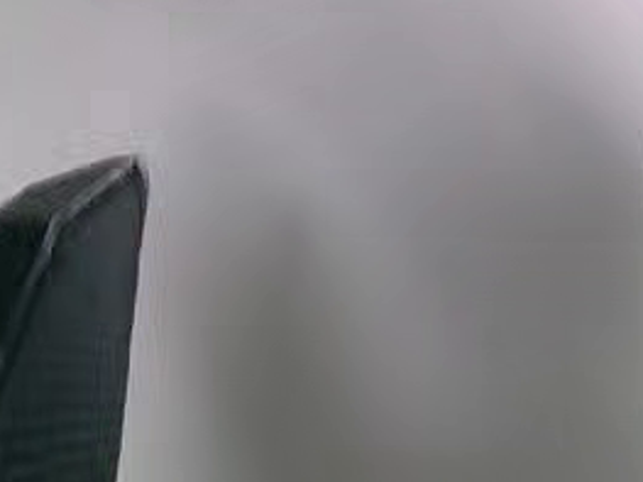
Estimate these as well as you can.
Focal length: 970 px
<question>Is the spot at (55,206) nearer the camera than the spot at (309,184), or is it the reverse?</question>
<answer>the spot at (55,206)</answer>
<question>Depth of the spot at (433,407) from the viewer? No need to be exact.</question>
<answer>~6 inches</answer>
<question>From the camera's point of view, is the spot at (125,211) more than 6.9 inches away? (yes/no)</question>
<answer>no</answer>
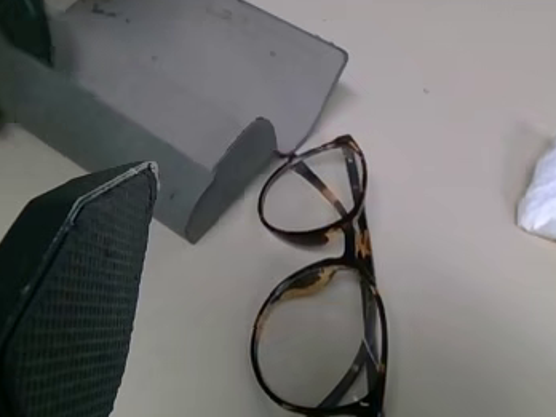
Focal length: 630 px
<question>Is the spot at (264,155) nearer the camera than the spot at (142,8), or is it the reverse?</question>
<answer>the spot at (264,155)</answer>
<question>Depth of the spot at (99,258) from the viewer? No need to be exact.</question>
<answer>~3 inches</answer>
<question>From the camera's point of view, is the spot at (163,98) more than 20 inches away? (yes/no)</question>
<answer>no</answer>
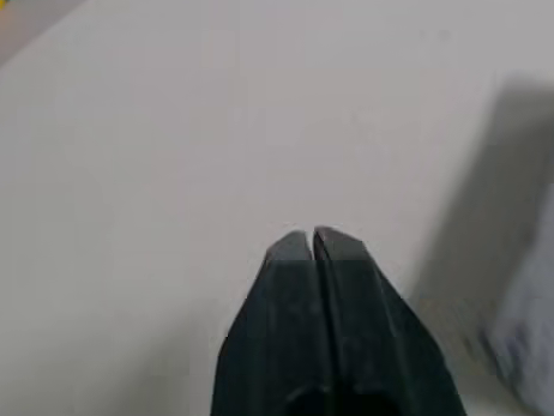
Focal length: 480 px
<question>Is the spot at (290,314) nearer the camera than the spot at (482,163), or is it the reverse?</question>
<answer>the spot at (290,314)</answer>
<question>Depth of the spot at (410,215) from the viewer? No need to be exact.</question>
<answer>~7 inches</answer>
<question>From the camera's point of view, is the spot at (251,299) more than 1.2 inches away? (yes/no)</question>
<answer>yes</answer>
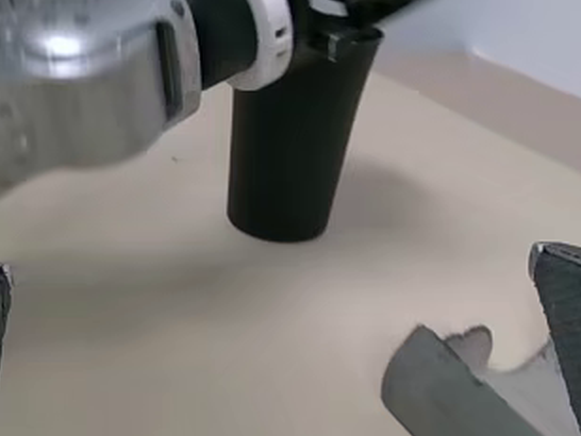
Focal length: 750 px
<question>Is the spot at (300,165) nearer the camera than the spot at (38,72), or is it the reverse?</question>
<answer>the spot at (38,72)</answer>
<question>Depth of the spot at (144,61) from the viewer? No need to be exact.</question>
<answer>~10 inches</answer>
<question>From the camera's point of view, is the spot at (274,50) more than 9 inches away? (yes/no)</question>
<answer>yes</answer>
